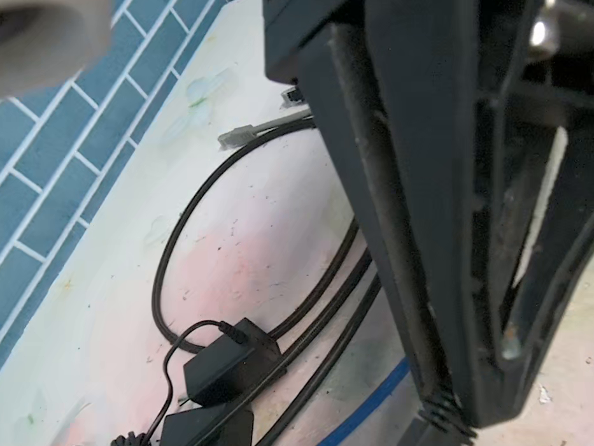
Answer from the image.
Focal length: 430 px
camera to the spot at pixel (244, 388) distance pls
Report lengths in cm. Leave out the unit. 24.3
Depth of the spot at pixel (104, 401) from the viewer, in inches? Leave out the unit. 13.4
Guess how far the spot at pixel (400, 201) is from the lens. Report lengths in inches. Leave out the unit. 3.5
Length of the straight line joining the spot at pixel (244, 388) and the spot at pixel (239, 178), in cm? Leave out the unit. 21.5
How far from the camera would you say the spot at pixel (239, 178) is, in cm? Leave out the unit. 41.7
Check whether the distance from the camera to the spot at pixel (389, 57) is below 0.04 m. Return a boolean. false
